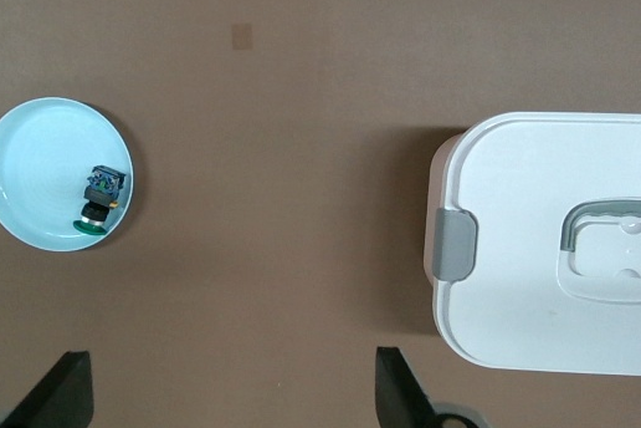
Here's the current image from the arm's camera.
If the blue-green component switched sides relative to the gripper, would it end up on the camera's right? Yes.
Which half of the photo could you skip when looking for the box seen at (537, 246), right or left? Left.
